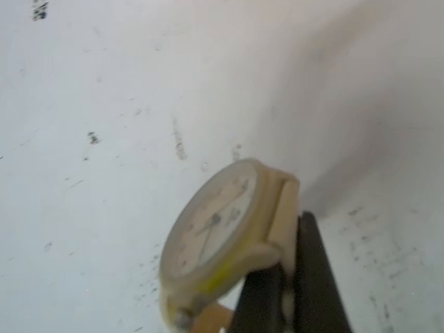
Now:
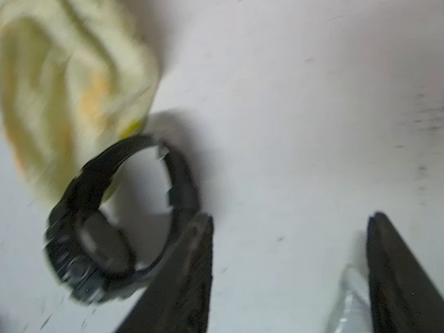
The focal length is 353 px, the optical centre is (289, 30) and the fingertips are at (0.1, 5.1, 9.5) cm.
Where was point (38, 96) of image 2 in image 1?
out of view
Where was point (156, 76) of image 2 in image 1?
out of view
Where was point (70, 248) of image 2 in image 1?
out of view
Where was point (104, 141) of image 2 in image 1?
out of view
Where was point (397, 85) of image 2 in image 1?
[133, 250]
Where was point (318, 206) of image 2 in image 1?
out of view
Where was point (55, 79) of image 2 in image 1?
out of view
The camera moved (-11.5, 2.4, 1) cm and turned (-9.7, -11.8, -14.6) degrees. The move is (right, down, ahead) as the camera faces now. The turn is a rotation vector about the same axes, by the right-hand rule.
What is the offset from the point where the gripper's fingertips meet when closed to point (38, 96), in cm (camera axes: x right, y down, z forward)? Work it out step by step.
Same point in image 1: out of view, so can't triangulate
Depth by eye ≈ 21.6 cm
Right of the camera ≈ -15.4 cm
Down from the camera ≈ 3.8 cm
From the fingertips = (right, down, depth) - fingertips = (-15.4, 3.8, 21.6) - (0.1, 5.1, 9.5) = (-15.5, -1.3, 12.1) cm
If I closed now, would that point be between the fingertips? no
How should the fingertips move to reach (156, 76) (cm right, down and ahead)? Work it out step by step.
Same point in image 1: out of view, so can't triangulate
Depth by eye ≈ 23.8 cm
Right of the camera ≈ -9.0 cm
Down from the camera ≈ 2.8 cm
From the fingertips = (right, down, depth) - fingertips = (-9.0, 2.8, 23.8) - (0.1, 5.1, 9.5) = (-9.1, -2.3, 14.3) cm
If I closed now, would that point be between the fingertips? no
